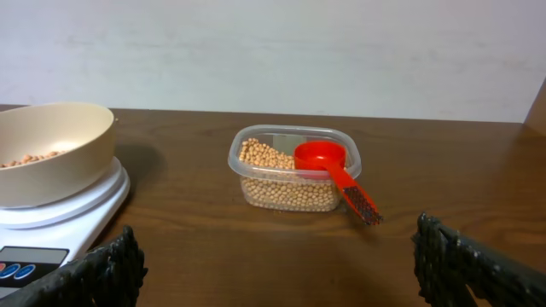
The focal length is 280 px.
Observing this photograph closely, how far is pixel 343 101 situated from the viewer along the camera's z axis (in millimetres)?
600

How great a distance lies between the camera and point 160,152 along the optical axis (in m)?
0.471

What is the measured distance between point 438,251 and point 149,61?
61.5 cm

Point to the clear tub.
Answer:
[293,200]

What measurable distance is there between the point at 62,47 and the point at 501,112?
944 millimetres

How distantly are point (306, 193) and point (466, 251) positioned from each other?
25.7cm

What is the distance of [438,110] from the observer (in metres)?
0.604

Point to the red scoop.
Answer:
(328, 162)

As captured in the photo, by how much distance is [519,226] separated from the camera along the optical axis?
34.0 cm

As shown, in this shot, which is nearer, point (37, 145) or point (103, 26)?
point (37, 145)

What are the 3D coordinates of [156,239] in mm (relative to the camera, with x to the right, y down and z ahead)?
(-129, 99, 311)

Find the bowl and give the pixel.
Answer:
(59, 146)

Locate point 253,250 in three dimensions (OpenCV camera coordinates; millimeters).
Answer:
(-18, 107, 301)

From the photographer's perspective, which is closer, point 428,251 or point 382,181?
point 428,251

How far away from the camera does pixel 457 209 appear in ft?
1.193

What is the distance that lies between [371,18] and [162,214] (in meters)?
0.493

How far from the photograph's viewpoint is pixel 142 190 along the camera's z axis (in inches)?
15.07

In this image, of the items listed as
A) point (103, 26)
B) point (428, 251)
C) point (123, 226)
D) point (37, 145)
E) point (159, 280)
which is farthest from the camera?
point (103, 26)

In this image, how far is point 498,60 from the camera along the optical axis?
21.57 inches

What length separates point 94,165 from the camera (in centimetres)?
31.0
